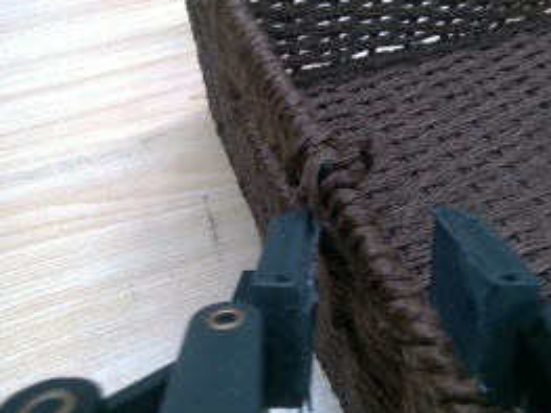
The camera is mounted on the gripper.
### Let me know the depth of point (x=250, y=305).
Approximately 7.5 cm.

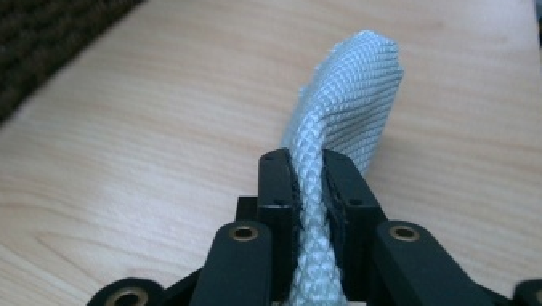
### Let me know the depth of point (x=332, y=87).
Approximately 12.5 cm.

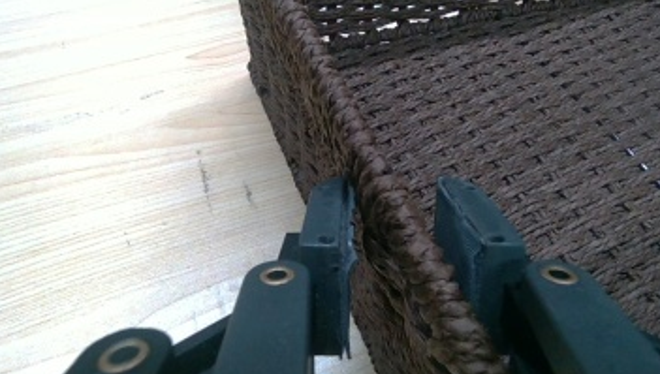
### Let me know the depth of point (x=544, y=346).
Approximately 6.0 cm.

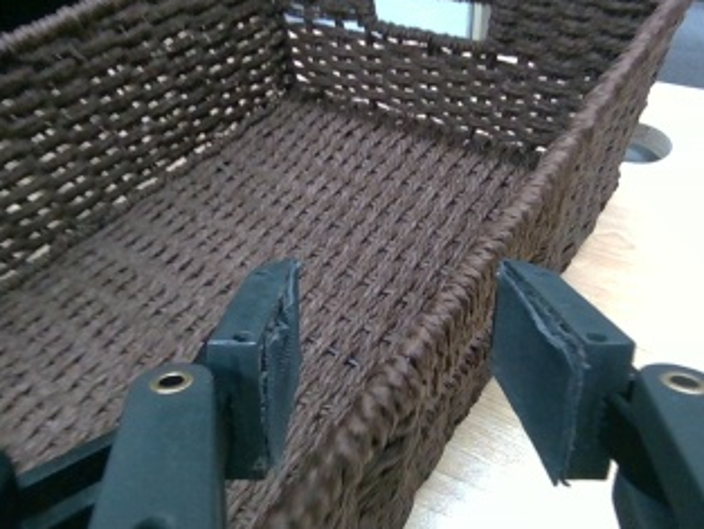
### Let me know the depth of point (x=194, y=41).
Approximately 31.5 cm.

